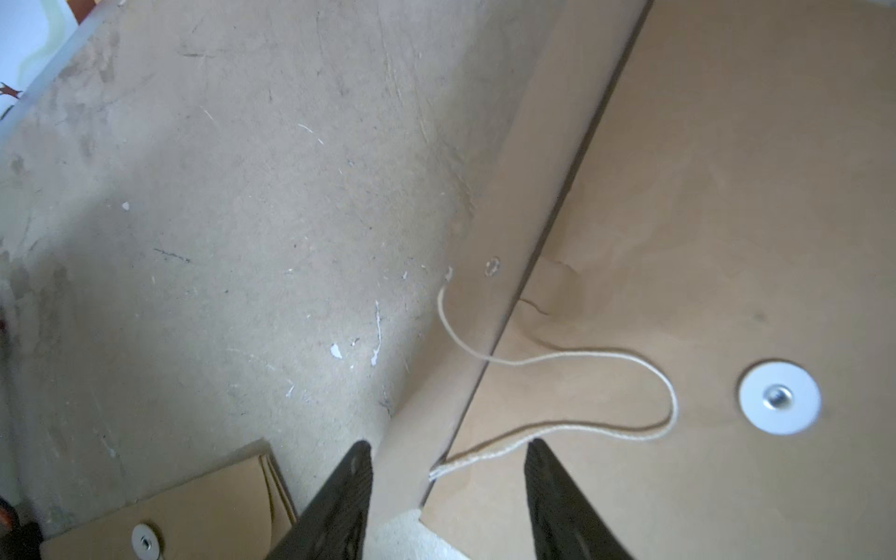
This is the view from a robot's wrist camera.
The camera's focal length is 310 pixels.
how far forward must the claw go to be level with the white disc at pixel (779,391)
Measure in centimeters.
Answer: 2.3 centimeters
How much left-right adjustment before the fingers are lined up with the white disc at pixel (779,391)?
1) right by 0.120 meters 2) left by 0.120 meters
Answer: 1)
